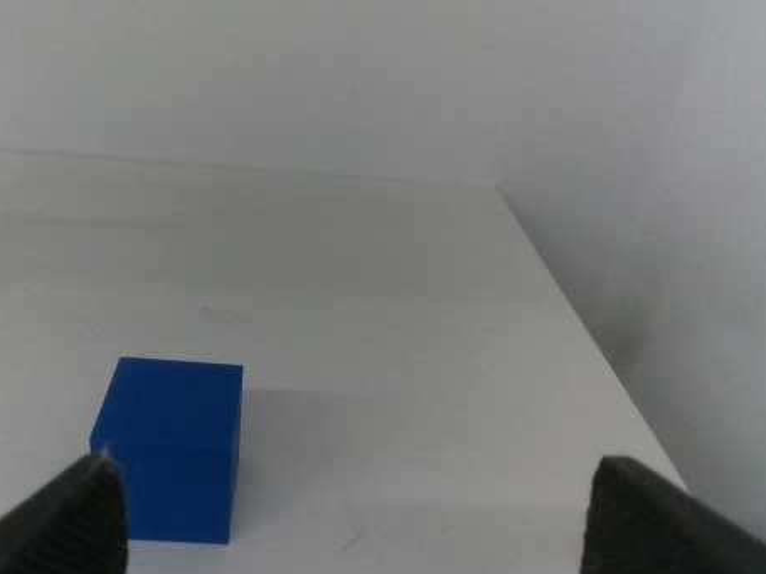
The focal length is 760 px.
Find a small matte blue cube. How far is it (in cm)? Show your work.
Position in the image: (169, 423)
Edges: (158, 539), (169, 361)
Size in pixels = √((169 - 158)² + (539 - 361)²) = 178 px
Physical size ≈ 6.8 cm
Distance from the camera = focal length × physical size / size in pixels = 760 × 6.8 / 178 = 29.0 cm
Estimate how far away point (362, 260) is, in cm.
52.5
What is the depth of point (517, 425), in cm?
37.8
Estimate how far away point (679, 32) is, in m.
0.607
